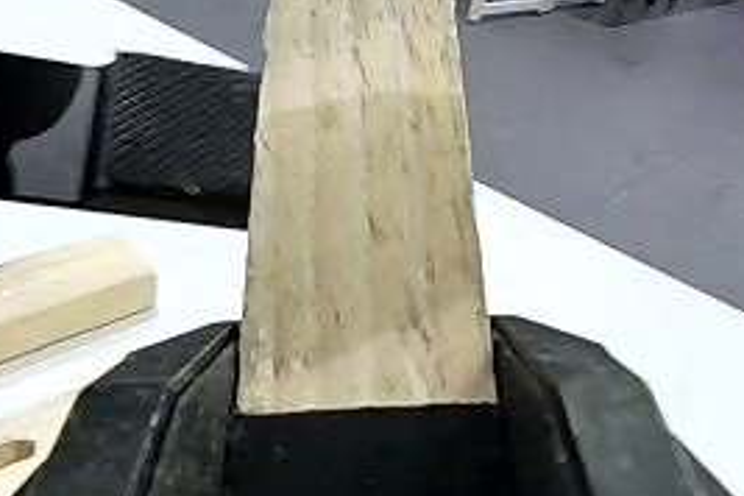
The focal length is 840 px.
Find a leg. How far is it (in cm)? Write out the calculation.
Location: (363, 126)
Endpoints: (253, 174), (473, 170)
Size in pixels = sqrt((473 - 253)**2 + (174 - 170)**2) = 220 px
Actual size ~ 2.8 cm
Distance from the camera = focal length * actual size / size in pixels = 840 * 2.8 / 220 = 10.7 cm
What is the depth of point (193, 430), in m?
0.076
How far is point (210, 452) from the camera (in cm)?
8.0
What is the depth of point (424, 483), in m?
0.082
